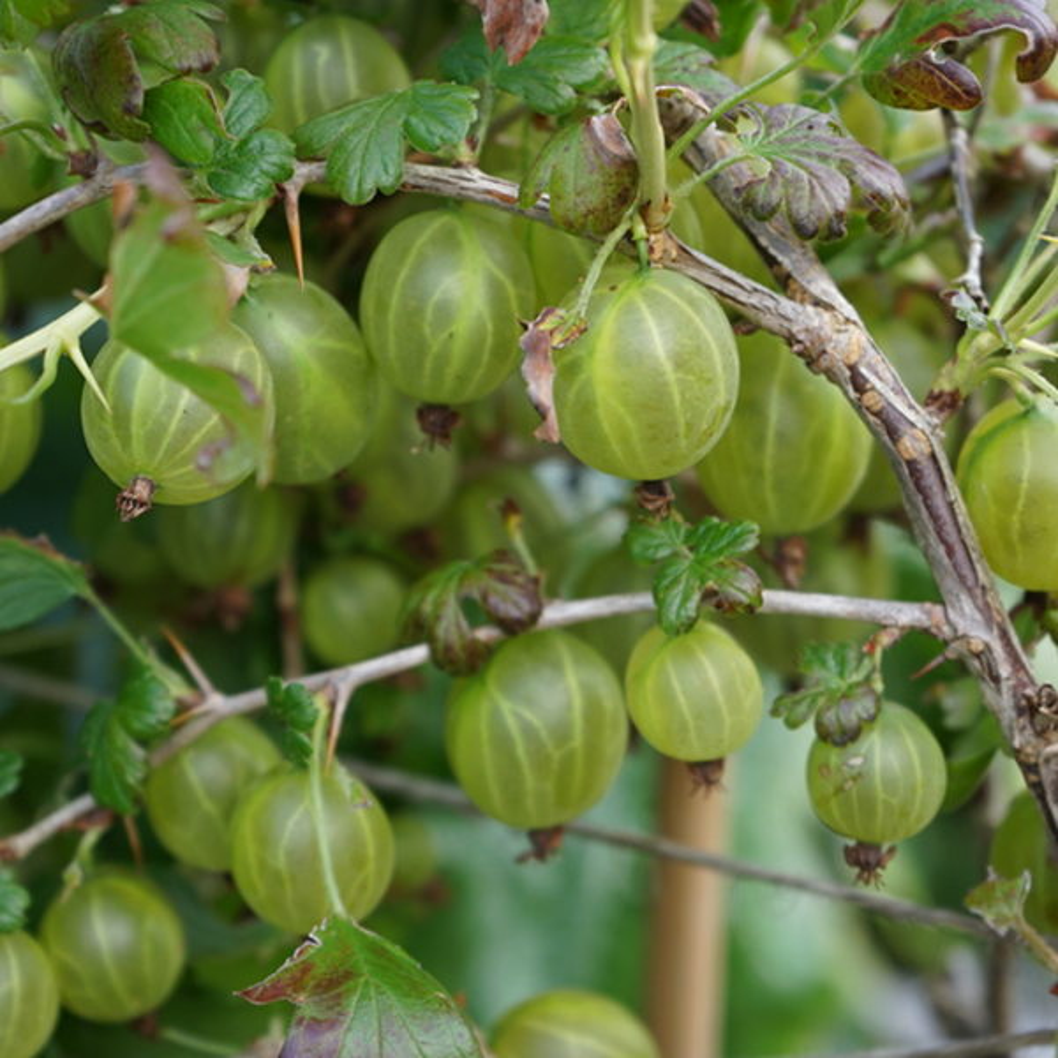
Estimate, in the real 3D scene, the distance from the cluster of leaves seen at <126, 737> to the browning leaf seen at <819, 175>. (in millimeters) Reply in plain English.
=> The straight-line distance between the cluster of leaves seen at <126, 737> and the browning leaf seen at <819, 175> is 104 millimeters.
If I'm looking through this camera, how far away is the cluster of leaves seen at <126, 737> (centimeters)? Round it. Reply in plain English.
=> The cluster of leaves seen at <126, 737> lies at roughly 20 centimeters from the camera.
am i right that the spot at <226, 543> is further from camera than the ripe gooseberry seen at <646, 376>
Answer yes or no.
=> Yes
